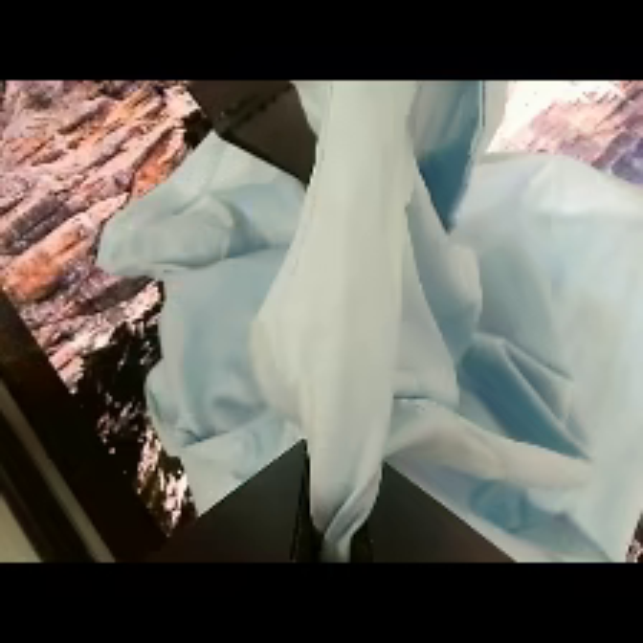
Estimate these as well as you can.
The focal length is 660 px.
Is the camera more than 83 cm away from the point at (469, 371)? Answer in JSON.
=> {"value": false}
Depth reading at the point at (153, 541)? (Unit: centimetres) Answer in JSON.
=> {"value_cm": 48.0}
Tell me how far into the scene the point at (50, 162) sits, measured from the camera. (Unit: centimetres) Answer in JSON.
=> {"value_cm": 54.5}
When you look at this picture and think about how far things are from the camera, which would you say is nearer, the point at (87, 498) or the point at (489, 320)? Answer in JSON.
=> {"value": "point at (489, 320)"}
